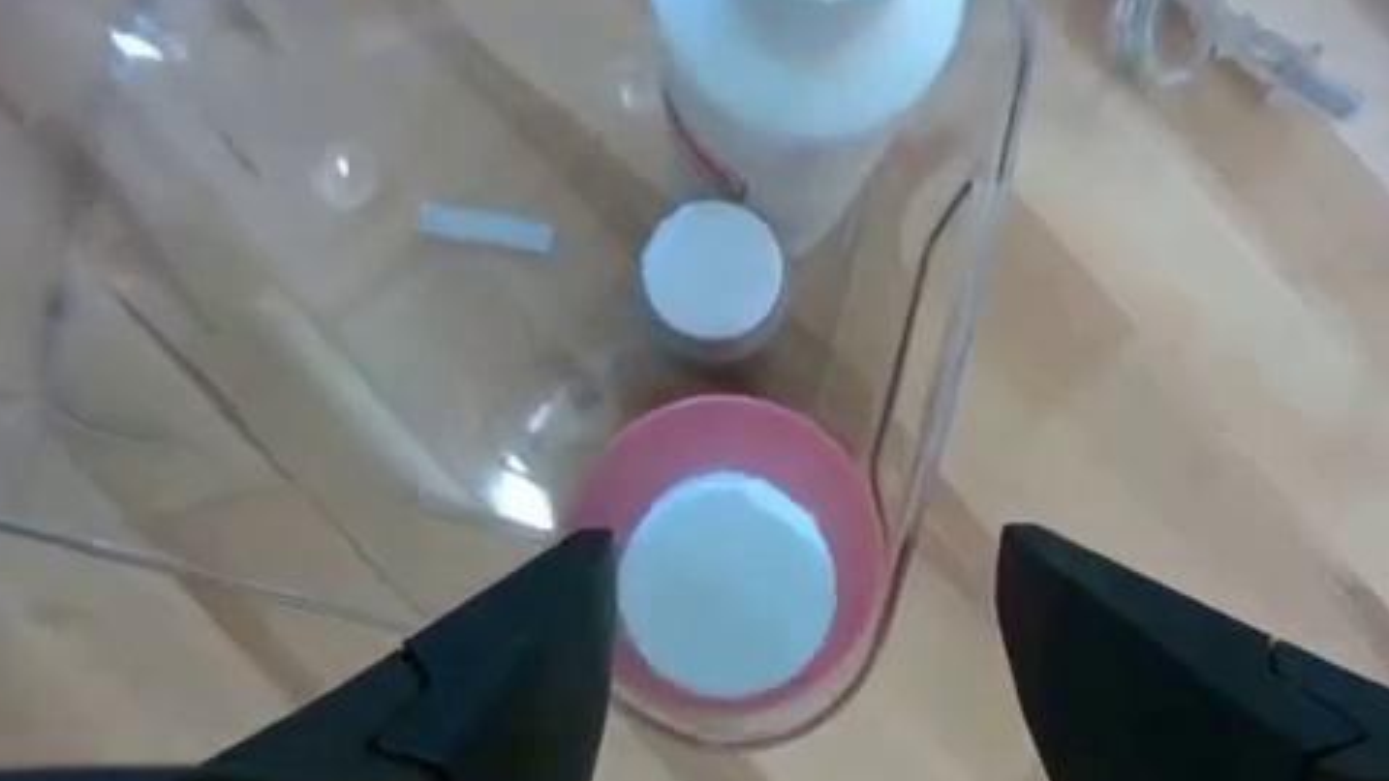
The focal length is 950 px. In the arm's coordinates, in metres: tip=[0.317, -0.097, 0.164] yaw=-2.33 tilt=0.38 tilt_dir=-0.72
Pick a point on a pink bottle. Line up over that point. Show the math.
Pink bottle: at (722, 573)
Where the gripper would land: (825, 567)
Offset right in the image ≈ -0.013 m
Offset up in the image ≈ -0.001 m
Image right, in the arm's axes = (cos(yaw), sin(yaw)) = (cos(-2.33), sin(-2.33)) = (-0.688, -0.725)
Image up, in the arm's axes = (-sin(yaw), cos(yaw)) = (0.725, -0.688)
Move = offset right × image right + offset up × image up = -0.013 × (-0.688, -0.725) + (-0.001) × (0.725, -0.688) = (0.008, 0.010) m
New position = tip + move = (0.317, -0.097) + (0.008, 0.010) = (0.325, -0.087) m
Length of the move = √(0.008² + 0.010²) = 0.013 m
Lined up before the move (within 0.02 m)? 0.013 < 0.02, so yes
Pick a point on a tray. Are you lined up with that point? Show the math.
Tray: at (161, 245)
Where the gripper would land: (825, 567)
Offset right in the image ≈ -0.184 m
Offset up in the image ≈ 0.072 m
Image right, in the arm's axes = (cos(yaw), sin(yaw)) = (cos(-2.33), sin(-2.33)) = (-0.688, -0.725)
Image up, in the arm's axes = (-sin(yaw), cos(yaw)) = (0.725, -0.688)
Move = offset right × image right + offset up × image up = -0.184 × (-0.688, -0.725) + 0.072 × (0.725, -0.688) = (0.179, 0.084) m
New position = tip + move = (0.317, -0.097) + (0.179, 0.084) = (0.496, -0.013) m
Length of the move = √(0.179² + 0.084²) = 0.198 m
Lined up (within 0.02 m)? 0.198 ≥ 0.02, so no
